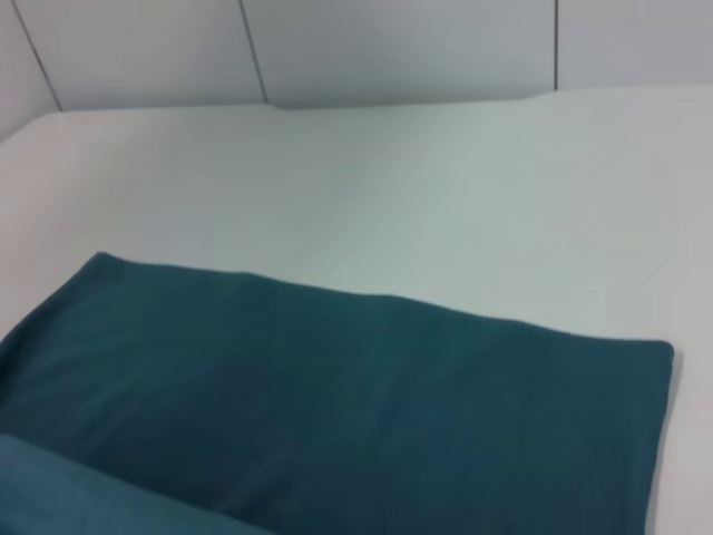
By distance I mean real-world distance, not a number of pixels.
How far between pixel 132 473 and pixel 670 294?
1.300 feet

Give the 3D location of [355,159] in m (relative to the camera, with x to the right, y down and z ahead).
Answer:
(-0.008, -0.124, 0.763)

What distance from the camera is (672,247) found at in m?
0.539

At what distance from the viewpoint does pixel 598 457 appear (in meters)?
0.395

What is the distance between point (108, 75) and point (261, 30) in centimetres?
28.5

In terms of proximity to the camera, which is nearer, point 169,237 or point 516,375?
point 516,375

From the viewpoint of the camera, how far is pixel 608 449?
399mm

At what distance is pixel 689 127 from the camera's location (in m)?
0.689

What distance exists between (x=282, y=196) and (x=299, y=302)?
19.2 centimetres

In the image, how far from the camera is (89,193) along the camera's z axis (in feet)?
2.669

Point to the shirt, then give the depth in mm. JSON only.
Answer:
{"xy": [335, 390], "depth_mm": 476}

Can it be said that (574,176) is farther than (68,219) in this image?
No

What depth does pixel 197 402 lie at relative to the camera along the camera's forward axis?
0.491 metres

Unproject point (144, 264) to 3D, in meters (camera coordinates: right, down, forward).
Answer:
(-0.211, -0.005, 0.656)

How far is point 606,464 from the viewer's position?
0.391m

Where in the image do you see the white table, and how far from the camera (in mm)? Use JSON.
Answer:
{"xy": [446, 201], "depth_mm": 657}

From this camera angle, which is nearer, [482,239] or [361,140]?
[482,239]

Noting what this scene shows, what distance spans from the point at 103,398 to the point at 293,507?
19.3 cm

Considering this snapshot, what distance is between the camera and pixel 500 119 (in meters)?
0.779
